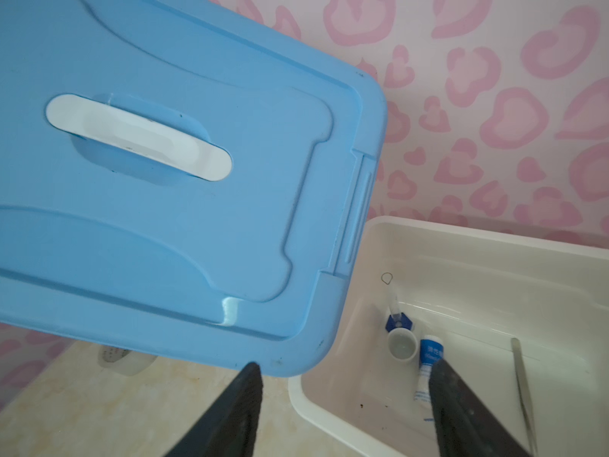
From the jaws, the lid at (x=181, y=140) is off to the left as seen in the photo.
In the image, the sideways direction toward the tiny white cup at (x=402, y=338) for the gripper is right.
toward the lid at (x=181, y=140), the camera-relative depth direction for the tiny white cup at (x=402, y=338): closer
